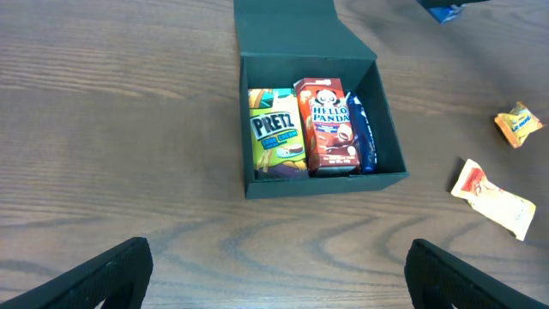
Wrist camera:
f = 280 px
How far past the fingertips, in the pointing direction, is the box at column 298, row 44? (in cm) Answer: 37.5
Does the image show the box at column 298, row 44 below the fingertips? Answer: no
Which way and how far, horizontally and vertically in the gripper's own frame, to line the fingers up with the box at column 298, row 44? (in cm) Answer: 3.2 right / 3.8 up
